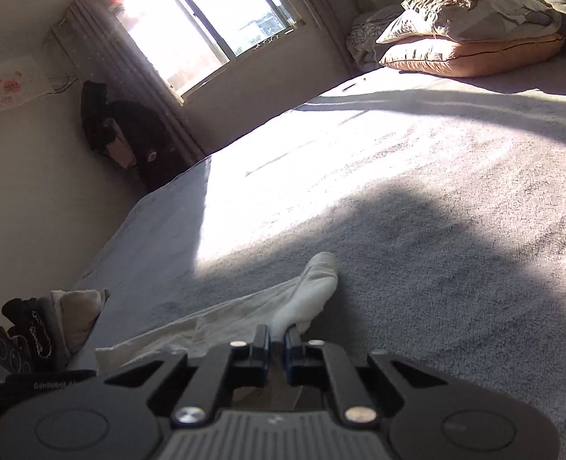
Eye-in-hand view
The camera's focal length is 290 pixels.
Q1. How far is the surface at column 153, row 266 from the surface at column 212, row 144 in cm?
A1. Around 206.9 cm

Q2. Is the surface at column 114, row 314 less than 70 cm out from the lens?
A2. Yes

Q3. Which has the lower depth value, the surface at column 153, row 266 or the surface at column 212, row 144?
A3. The surface at column 153, row 266

